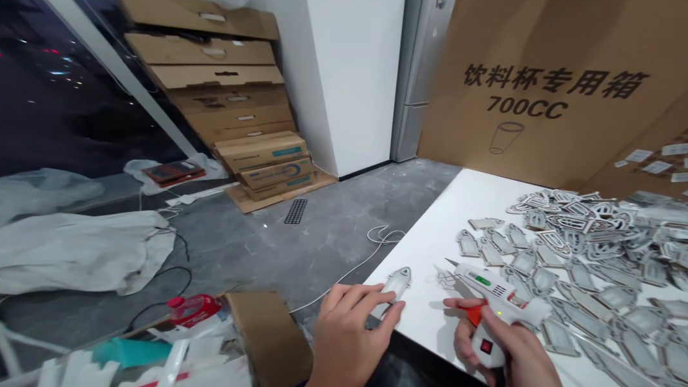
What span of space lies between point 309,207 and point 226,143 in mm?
707

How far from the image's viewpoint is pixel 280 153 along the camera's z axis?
4.771 feet

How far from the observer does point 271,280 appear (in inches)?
42.84

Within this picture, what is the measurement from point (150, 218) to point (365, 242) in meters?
1.169

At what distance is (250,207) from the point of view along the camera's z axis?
1.576 meters

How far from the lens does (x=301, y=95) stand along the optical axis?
5.043 ft

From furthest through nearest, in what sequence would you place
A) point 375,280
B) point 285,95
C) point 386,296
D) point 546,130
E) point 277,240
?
point 285,95, point 277,240, point 546,130, point 375,280, point 386,296

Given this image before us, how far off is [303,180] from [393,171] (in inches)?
30.61

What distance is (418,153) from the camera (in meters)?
0.698

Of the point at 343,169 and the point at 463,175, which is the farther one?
the point at 343,169

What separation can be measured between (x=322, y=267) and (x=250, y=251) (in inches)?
17.96

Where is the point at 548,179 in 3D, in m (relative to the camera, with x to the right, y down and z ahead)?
(0.560, -0.054, 0.491)

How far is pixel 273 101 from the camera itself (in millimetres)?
1482

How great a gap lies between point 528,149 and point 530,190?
0.143 meters

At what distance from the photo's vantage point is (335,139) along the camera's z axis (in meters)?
1.519

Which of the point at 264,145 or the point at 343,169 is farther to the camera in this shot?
the point at 343,169

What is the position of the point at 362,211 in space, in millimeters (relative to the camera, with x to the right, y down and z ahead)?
(135, 171, 1432)

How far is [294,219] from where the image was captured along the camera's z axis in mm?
1448

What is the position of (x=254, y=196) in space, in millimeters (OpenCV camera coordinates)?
(-613, 31, 1573)

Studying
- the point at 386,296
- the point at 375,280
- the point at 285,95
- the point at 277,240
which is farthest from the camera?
the point at 285,95

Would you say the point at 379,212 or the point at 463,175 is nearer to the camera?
the point at 463,175

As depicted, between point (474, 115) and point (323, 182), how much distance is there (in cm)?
132.5

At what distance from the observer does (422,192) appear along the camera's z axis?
1503mm
